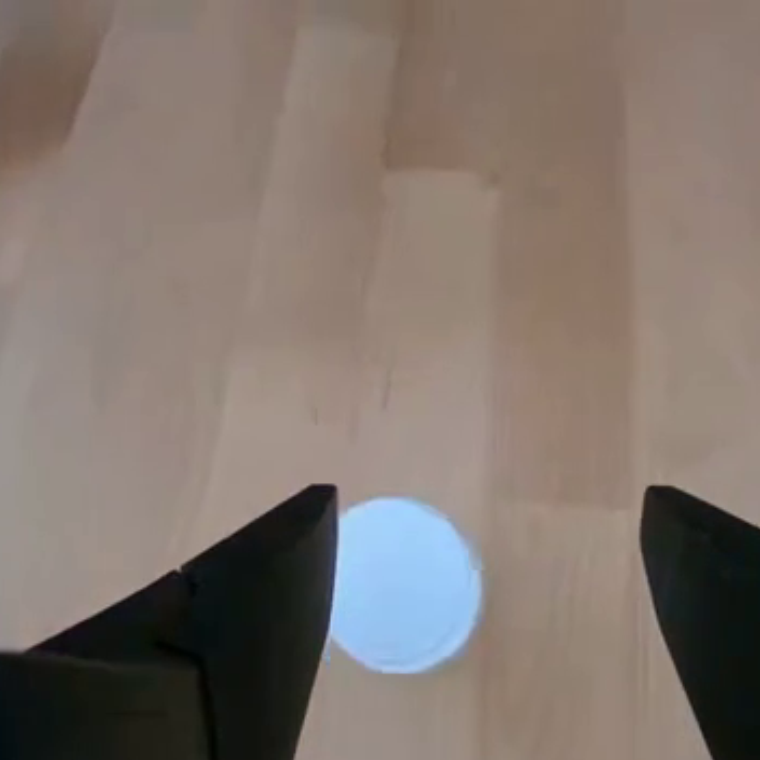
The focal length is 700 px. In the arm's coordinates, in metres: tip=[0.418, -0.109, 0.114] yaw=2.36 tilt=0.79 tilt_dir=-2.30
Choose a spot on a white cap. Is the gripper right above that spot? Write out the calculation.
White cap: at (406, 592)
Spot straight below the gripper: (465, 573)
Error right in the picture ≈ -0.012 m
Error up in the picture ≈ -0.003 m
Picture right, in the arm's axes = (cos(yaw), sin(yaw)) = (cos(2.36), sin(2.36)) = (-0.710, 0.704)
Picture up, in the arm's axes = (-sin(yaw), cos(yaw)) = (-0.704, -0.710)
Move = error right × picture right + error up × picture up = -0.012 × (-0.710, 0.704) + (-0.003) × (-0.704, -0.710) = (0.011, -0.006) m
Goal = tip + move = (0.418, -0.109) + (0.011, -0.006) = (0.429, -0.115) m
Length of the move = √(0.011² + (-0.006)²) = 0.013 m
Lined up (within 0.02 m)? 0.013 < 0.02, so yes
